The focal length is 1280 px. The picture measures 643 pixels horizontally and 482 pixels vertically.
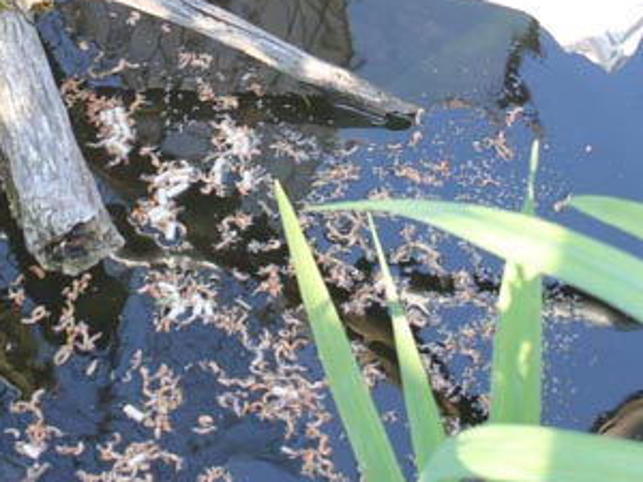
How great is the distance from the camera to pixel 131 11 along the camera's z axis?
390cm

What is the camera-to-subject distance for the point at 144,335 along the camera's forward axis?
3218 mm

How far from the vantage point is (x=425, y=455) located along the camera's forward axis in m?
1.96

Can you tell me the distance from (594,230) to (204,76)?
1176mm

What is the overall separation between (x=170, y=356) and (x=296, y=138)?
2.63 feet

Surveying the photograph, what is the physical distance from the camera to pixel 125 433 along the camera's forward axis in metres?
3.05

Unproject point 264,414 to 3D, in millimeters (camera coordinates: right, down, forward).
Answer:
(-141, 414, 3134)

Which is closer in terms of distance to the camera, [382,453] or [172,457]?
[382,453]

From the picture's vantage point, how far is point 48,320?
321 centimetres

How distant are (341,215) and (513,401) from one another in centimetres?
164

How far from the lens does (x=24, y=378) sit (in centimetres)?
311

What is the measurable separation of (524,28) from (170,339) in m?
1.53

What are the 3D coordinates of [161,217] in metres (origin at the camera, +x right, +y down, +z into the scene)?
(-0.43, -0.06, 3.46)

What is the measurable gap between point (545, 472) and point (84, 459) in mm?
1770

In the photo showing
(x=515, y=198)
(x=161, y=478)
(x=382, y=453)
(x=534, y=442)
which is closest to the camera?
(x=534, y=442)

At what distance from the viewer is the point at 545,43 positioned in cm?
396

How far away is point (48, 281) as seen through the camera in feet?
10.7

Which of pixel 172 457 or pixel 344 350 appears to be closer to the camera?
pixel 344 350

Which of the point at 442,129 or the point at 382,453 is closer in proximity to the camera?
the point at 382,453

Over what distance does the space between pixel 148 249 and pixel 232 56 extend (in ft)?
2.48

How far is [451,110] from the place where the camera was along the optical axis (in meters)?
3.77

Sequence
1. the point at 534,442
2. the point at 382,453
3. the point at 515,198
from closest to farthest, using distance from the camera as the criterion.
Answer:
1. the point at 534,442
2. the point at 382,453
3. the point at 515,198

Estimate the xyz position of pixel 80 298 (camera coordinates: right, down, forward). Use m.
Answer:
(-0.62, 0.15, 3.25)
